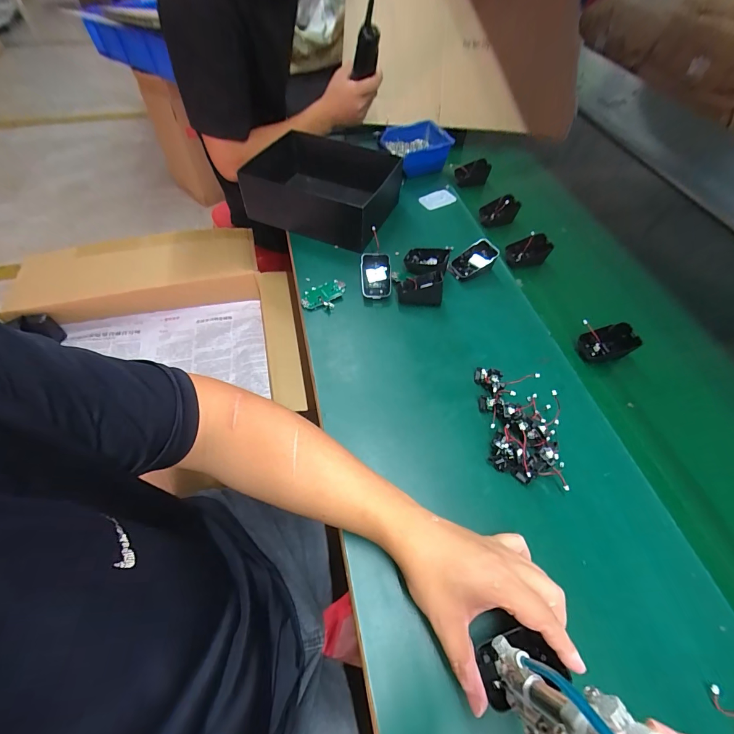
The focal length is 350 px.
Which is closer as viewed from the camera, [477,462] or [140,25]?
[477,462]

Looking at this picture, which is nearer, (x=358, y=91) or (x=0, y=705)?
(x=0, y=705)

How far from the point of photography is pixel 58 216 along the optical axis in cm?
143.7

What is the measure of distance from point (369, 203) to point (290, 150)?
0.753ft

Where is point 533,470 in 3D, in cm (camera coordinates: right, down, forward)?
(17.8, 11.1, 37.9)

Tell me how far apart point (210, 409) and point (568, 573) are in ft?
1.263

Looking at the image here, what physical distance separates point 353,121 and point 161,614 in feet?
2.848

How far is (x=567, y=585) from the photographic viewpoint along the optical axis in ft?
1.124

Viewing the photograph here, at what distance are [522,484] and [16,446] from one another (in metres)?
0.434

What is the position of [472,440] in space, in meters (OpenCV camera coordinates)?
(0.127, 0.088, 0.425)

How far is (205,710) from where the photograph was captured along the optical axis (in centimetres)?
27.6

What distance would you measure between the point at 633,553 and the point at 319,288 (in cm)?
50.0

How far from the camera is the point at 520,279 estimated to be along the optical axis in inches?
23.08

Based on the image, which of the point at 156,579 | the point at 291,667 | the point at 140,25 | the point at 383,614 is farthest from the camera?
the point at 140,25

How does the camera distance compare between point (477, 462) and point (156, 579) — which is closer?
point (156, 579)

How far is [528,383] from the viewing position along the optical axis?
451 millimetres

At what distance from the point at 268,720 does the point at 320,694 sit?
0.094 m

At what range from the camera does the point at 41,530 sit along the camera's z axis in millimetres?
213

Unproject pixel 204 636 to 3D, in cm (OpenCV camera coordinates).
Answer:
(-14.0, 23.2, 30.4)

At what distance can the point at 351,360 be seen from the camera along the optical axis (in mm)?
490

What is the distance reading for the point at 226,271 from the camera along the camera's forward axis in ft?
2.386

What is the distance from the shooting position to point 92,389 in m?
0.256

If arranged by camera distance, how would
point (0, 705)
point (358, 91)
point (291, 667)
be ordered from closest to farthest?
point (0, 705), point (291, 667), point (358, 91)
